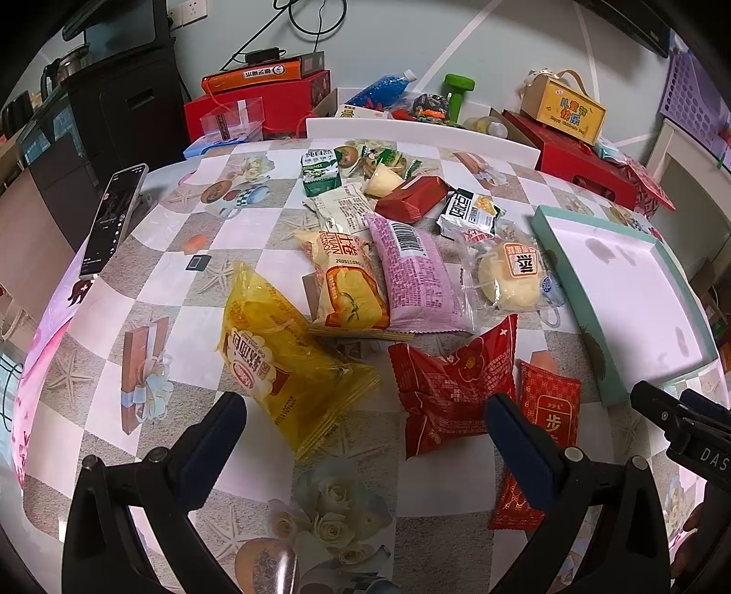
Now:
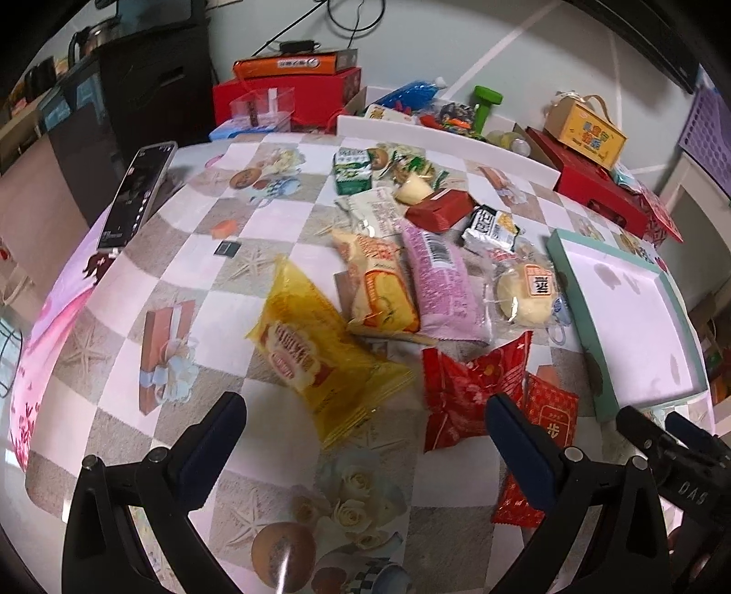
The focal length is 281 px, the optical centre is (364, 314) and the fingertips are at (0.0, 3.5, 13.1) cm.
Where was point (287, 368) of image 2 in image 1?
[247, 378]
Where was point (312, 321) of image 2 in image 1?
[270, 327]
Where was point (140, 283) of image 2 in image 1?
[117, 305]
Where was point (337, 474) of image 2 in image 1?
[313, 486]
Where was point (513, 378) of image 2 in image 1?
[497, 368]
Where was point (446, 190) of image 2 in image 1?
[417, 178]
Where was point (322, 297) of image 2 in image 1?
[283, 300]
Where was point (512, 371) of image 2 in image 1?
[495, 361]
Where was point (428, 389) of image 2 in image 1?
[401, 389]
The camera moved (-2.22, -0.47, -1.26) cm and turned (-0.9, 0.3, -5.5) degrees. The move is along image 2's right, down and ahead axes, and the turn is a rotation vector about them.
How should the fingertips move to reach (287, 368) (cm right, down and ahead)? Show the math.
Same point in image 1: (247, 378)
Lens distortion: too large to triangulate
Estimated depth ≈ 14.5 cm
Right of the camera ≈ -4.1 cm
Down from the camera ≈ 2.9 cm
Offset = (right, down, depth) - fingertips = (-4.1, 2.9, 14.5) - (0.0, 3.5, 13.1) = (-4.1, -0.6, 1.4) cm
Is that point where the fingertips would close? no
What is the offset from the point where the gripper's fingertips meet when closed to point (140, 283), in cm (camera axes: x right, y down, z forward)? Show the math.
Same point in image 1: (117, 305)
Lens distortion: too large to triangulate
Estimated depth ≈ 20.0 cm
Right of the camera ≈ -20.9 cm
Down from the camera ≈ -2.9 cm
Offset = (right, down, depth) - fingertips = (-20.9, -2.9, 20.0) - (0.0, 3.5, 13.1) = (-20.9, -6.4, 6.9) cm
Is that point where the fingertips would close? no
